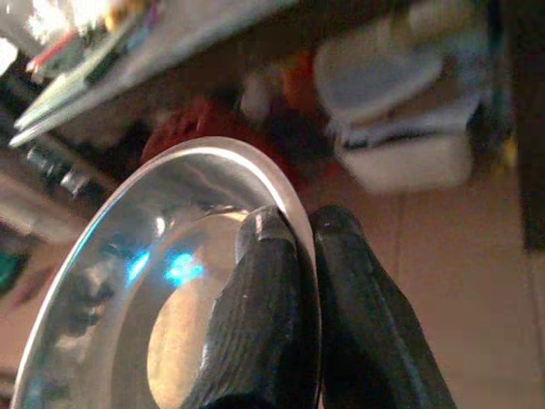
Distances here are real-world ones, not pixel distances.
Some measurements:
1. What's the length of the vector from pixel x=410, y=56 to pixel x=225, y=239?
Approx. 86.6cm
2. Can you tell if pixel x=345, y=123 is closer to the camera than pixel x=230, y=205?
No
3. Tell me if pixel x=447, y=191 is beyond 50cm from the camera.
Yes
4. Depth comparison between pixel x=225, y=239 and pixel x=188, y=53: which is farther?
Pixel x=188, y=53
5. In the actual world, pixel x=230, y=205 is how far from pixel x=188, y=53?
Approx. 39.5cm
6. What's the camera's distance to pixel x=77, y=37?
Approx. 78.3cm
